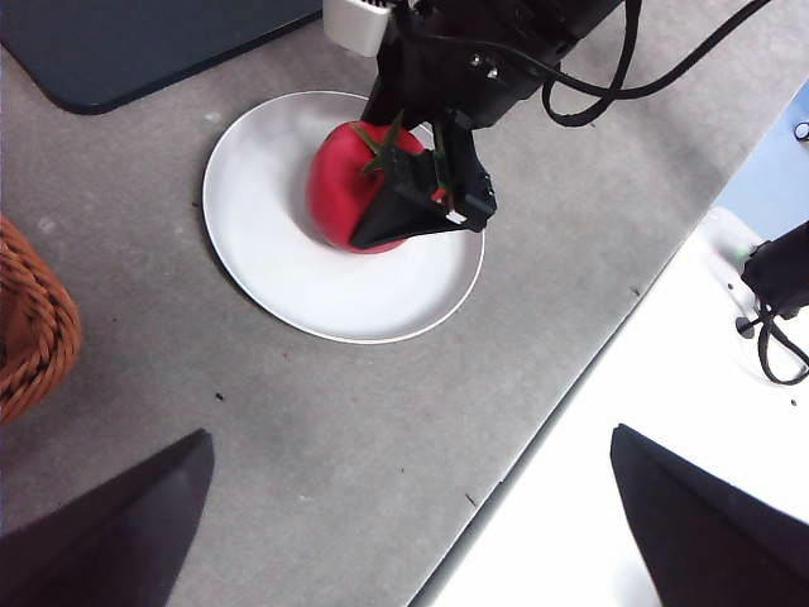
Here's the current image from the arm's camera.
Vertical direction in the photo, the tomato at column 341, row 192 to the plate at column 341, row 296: down.
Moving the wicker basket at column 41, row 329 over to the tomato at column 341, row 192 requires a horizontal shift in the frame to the right.
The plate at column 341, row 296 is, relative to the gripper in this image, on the left.
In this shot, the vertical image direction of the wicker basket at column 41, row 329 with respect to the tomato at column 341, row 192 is down.
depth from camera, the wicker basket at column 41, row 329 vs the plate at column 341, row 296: closer
